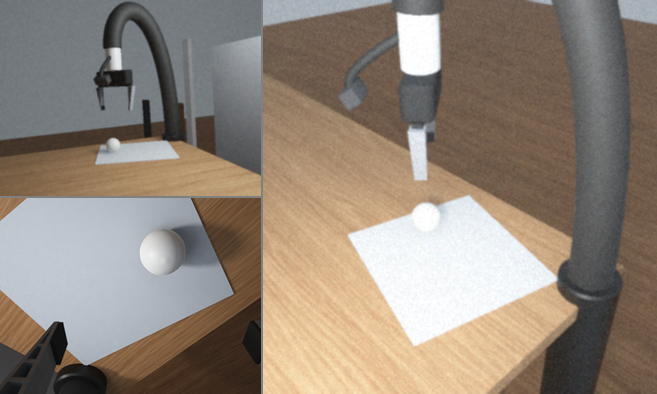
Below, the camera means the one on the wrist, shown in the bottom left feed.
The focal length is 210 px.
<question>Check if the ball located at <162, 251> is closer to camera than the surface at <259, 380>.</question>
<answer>Yes.</answer>
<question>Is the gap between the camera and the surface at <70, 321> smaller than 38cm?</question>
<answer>Yes.</answer>
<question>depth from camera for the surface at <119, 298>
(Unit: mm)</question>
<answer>281mm.</answer>
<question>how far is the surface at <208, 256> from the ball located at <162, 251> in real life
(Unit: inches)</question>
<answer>3.2in.</answer>
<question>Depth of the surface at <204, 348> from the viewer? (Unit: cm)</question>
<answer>130.9cm.</answer>
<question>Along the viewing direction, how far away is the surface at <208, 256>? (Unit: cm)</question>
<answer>25.1cm.</answer>
